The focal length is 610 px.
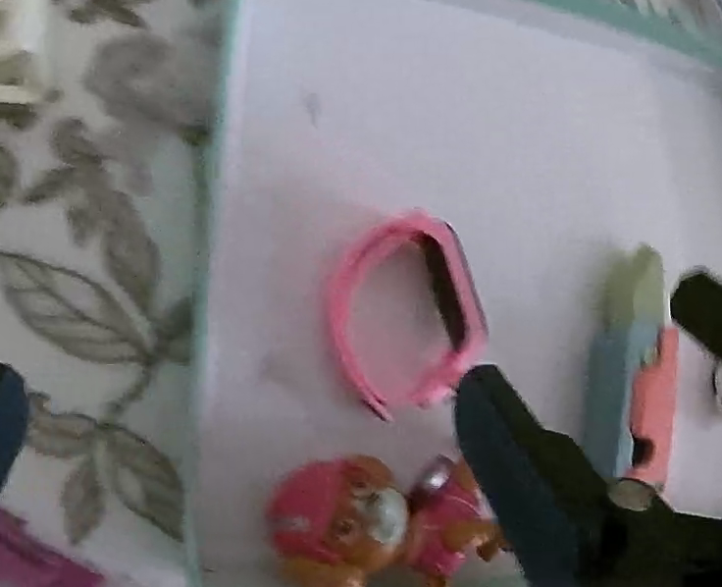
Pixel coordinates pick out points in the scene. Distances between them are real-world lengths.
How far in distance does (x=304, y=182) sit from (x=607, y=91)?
161 millimetres

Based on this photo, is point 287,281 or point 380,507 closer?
point 380,507

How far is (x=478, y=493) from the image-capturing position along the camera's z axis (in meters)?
0.187

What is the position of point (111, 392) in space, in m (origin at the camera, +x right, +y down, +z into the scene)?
(-0.077, 0.033, 0.178)

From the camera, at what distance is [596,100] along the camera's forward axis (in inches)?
10.17

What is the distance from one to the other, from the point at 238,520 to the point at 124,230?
0.338ft

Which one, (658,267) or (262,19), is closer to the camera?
(262,19)

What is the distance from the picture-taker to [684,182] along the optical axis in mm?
270

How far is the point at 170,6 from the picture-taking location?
203 mm

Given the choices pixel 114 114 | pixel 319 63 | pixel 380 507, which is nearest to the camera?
pixel 380 507

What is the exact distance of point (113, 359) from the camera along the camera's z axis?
0.180 m

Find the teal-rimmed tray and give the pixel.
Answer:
(231,125)

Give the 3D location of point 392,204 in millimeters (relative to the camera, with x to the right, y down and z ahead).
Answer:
(12, -31, 216)

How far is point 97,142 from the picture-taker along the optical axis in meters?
0.188

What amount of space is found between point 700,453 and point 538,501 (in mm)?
219

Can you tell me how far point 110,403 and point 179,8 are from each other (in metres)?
0.148

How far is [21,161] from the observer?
0.583 feet

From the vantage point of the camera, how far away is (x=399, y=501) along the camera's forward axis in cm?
16.6
